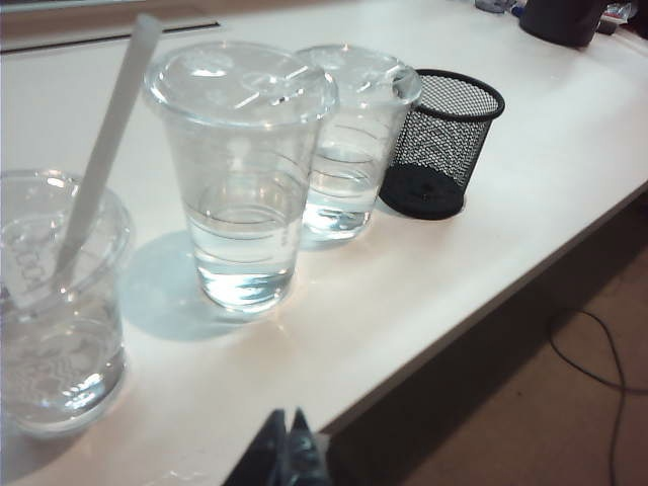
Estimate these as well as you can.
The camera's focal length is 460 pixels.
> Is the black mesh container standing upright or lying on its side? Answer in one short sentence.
The black mesh container is standing upright.
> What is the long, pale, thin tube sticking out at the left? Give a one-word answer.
Straw
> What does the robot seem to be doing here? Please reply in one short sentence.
It seems to be handling or approaching the items lined up on the white table.
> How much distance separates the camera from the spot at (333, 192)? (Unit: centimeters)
33.8
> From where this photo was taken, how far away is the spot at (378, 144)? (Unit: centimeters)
31.3
